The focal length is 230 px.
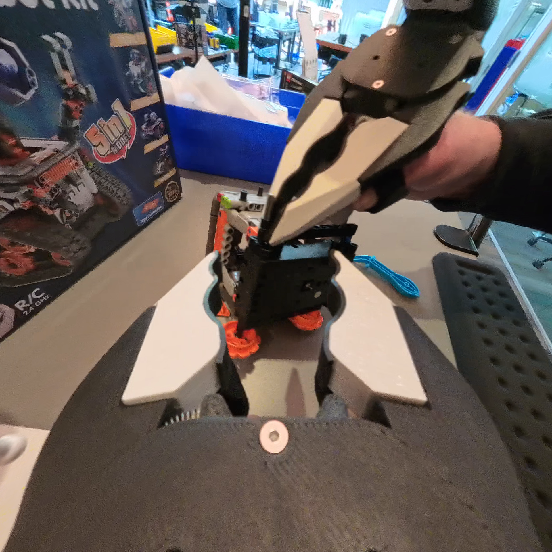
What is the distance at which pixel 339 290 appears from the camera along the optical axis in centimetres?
9.8

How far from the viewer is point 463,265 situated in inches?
13.36

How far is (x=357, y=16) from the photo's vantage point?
4.23 metres

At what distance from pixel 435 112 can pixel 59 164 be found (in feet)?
0.91

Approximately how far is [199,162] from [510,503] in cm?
47.3

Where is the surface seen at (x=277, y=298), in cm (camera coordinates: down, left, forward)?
(1.7, -0.1, 16.9)

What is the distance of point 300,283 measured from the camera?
17.0cm

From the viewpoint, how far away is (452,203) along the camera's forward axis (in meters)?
0.21

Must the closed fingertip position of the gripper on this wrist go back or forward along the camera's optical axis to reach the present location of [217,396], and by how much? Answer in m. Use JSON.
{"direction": "back", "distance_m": 0.091}

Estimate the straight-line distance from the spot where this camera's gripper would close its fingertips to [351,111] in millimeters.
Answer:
110

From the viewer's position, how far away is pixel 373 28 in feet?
12.91

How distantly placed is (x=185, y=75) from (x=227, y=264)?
0.985ft

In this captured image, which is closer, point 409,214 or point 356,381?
point 356,381

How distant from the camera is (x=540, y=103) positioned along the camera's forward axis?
2892mm

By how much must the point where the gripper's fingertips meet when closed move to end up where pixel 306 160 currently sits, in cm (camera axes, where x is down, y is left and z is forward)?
(-6.1, -2.0, 0.1)

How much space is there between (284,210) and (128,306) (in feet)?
0.65

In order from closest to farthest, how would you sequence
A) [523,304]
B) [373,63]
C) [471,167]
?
[373,63], [471,167], [523,304]

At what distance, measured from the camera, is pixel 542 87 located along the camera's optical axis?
2.87m

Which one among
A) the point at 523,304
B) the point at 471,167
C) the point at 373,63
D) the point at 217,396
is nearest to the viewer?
the point at 217,396

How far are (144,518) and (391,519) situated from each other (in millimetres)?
42

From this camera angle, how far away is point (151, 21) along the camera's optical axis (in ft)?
13.49

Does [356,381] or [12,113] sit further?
[12,113]

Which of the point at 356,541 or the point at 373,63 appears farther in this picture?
the point at 373,63

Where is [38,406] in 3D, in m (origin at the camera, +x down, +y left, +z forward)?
(0.100, 0.182, 0.178)

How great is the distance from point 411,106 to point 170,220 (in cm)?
30.5

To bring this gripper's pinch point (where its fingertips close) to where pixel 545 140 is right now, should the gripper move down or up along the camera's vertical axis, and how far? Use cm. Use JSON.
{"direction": "up", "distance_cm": 8.7}

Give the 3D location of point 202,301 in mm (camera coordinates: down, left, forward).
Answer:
(10, 29, 92)
